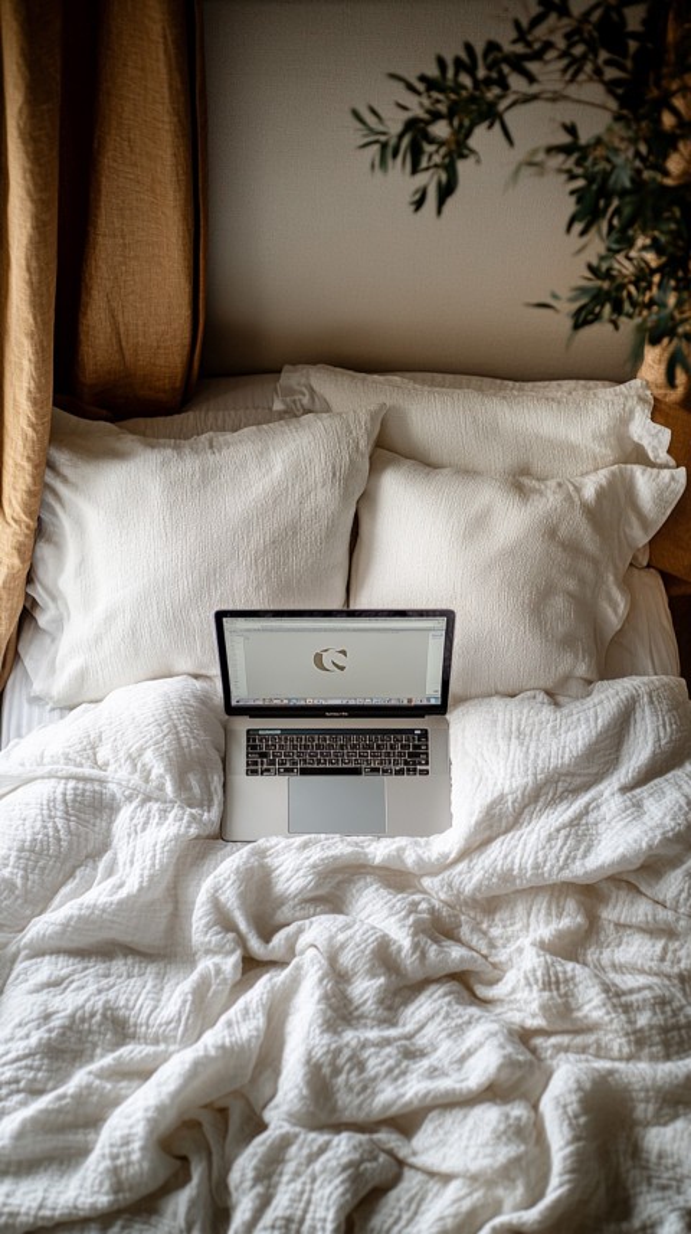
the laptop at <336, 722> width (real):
0.40 metres
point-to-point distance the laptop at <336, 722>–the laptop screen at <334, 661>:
0.11 metres
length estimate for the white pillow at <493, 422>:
0.65 metres
